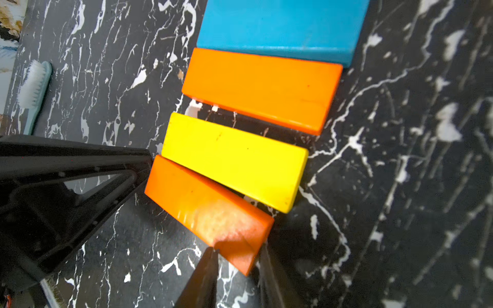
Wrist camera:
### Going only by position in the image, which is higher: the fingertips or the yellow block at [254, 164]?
the yellow block at [254, 164]

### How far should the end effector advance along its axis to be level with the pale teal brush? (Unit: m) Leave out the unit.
0.193

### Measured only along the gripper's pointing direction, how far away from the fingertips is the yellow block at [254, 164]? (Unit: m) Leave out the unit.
0.012

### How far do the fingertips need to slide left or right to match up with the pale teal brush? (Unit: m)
left by 0.287

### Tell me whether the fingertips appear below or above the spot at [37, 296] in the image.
above

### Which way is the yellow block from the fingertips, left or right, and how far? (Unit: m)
right by 0.007

